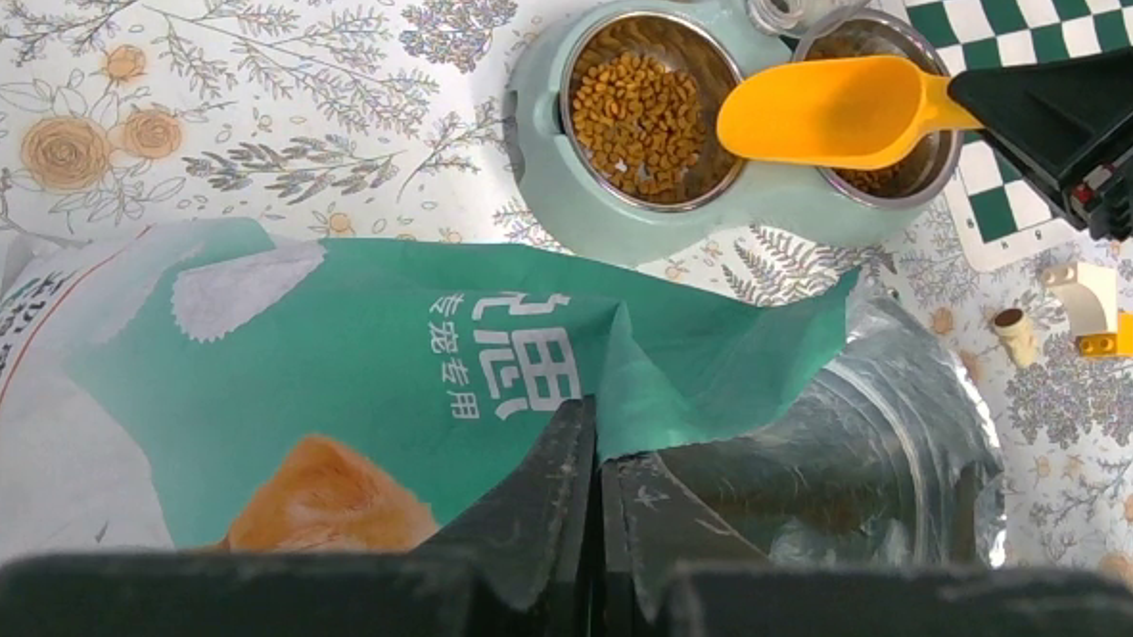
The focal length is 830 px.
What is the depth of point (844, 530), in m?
0.193
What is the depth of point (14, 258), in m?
0.401
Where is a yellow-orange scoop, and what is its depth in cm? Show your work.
Location: (821, 112)
Edge pixels: (719, 112), (967, 112)
Size in the image = 967 - 719 = 248 px
True size ~ 13.8 cm
Distance = focal length * true size / size in the image = 830 * 13.8 / 248 = 46.2 cm
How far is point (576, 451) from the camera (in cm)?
11.3
